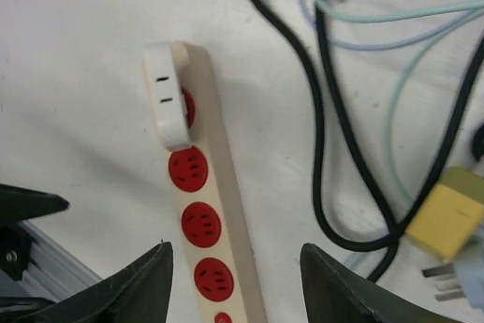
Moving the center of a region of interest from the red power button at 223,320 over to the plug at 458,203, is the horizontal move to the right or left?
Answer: right
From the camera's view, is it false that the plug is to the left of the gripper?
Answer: yes
